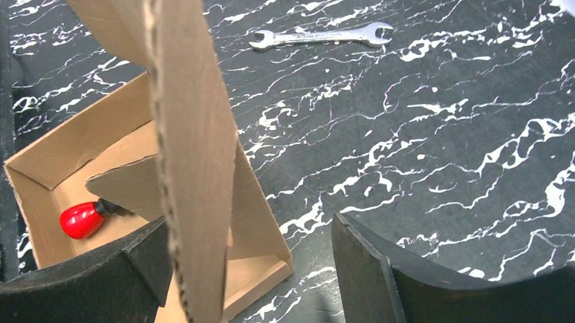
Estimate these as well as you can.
Input: Sharing only one half of the picture, right or left, which half would mostly show the box at [105, 150]?
Output: Left
Input: If a pan meant to centre the box at [105, 150] went the wrong way, which edge of the view would the box at [105, 150] drift toward, left or right?
Output: Left
